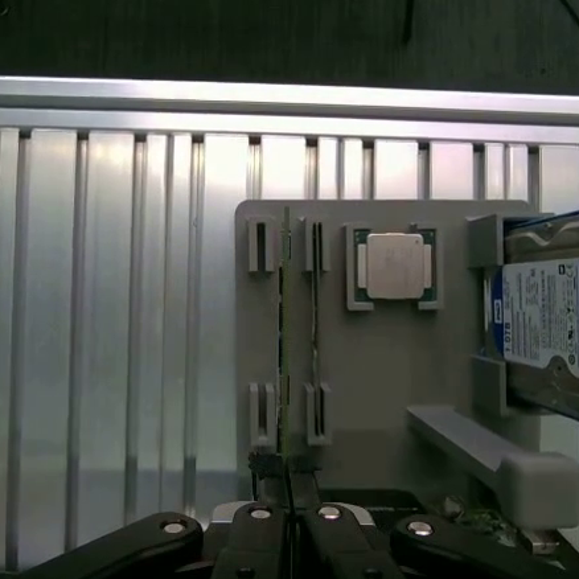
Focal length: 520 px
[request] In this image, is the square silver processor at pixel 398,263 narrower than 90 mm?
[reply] yes
